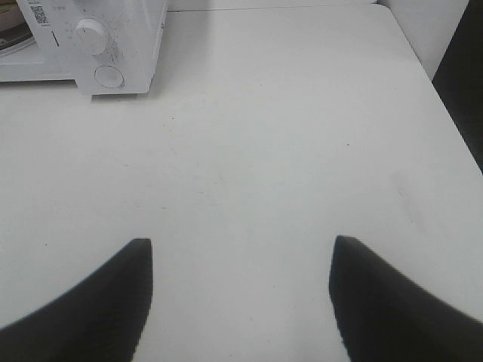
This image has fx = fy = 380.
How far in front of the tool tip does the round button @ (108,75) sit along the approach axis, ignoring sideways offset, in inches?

15.8 in in the pointing direction.

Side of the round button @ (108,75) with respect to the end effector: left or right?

Confirmed: left.

